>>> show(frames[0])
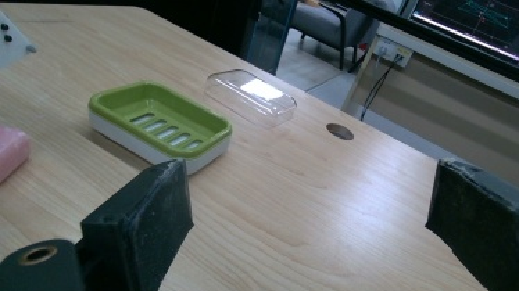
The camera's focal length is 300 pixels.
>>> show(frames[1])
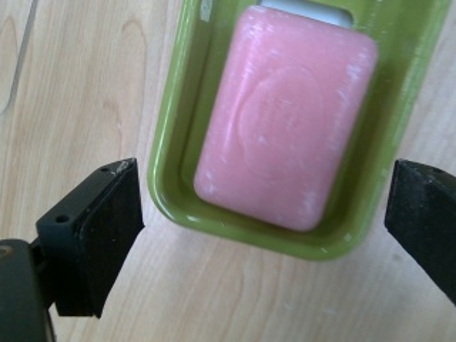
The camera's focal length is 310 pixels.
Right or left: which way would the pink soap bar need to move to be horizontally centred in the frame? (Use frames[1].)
left
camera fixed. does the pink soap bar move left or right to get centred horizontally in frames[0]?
right
